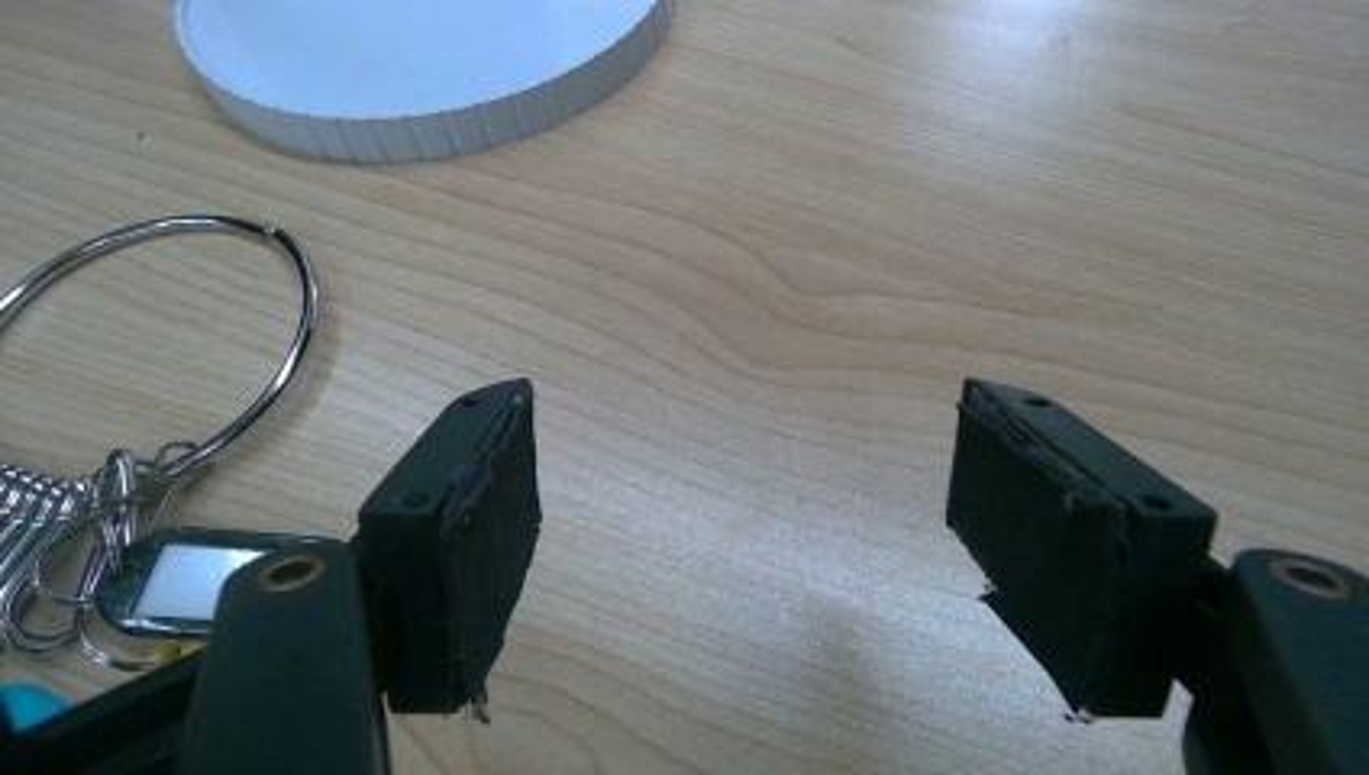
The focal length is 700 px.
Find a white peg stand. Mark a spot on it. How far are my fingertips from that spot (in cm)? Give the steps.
Where the fingertips would meet: pixel (738, 440), depth ~ 11.2 cm
White peg stand: pixel (353, 79), depth ~ 20.9 cm
Forward = object depth - fingertip depth = 20.9 - 11.2 = 9.7 cm
Right of the fingertips ~ -10.7 cm
Down from the fingertips ~ -10.1 cm
Total distance = sqrt(forward**2 + right**2 + down**2) = sqrt(9.7**2 + (-10.7)**2 + (-10.1)**2) = 17.6 cm
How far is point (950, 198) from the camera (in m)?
0.20
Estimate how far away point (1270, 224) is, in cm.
18.9
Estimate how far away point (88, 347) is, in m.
0.18
